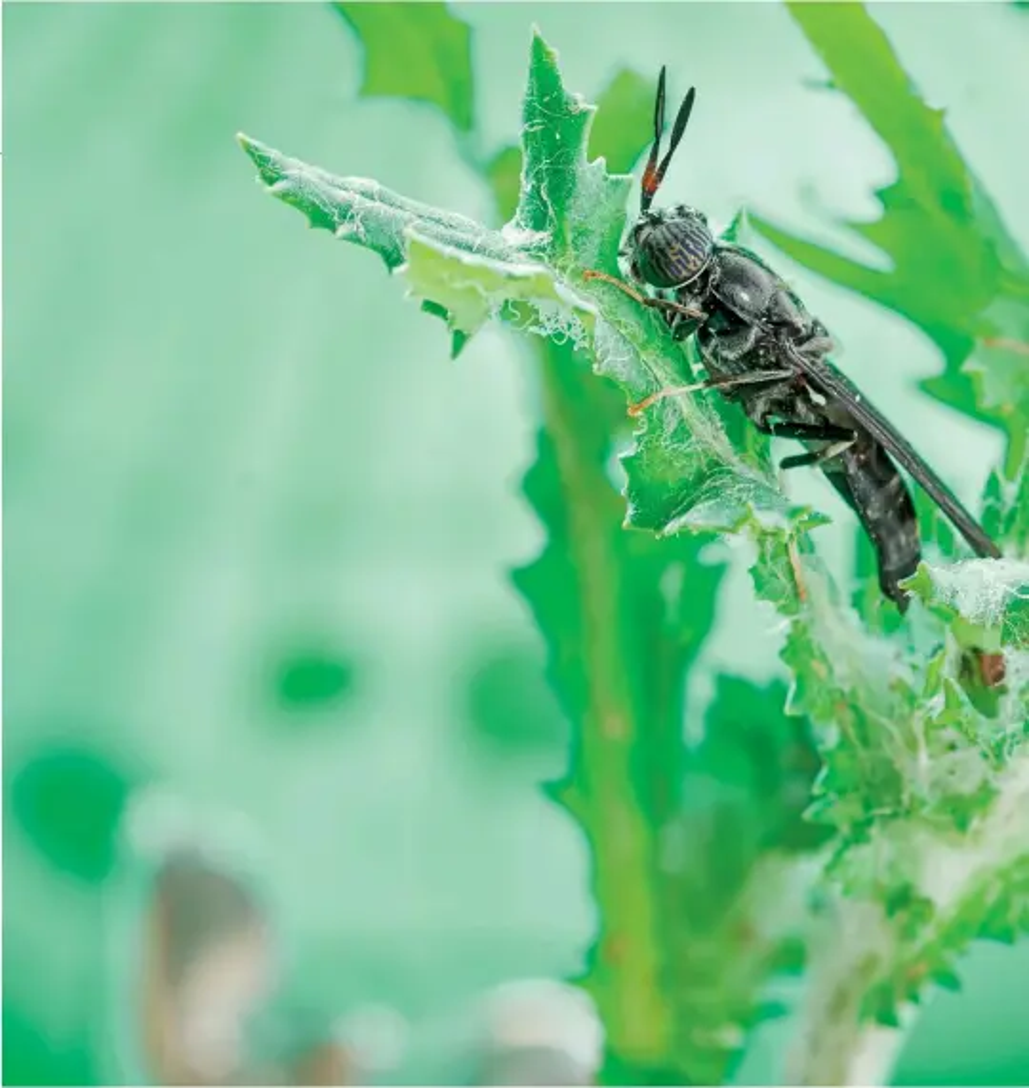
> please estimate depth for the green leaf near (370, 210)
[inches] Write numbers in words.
Two inches.
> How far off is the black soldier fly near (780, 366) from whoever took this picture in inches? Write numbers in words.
Three inches.
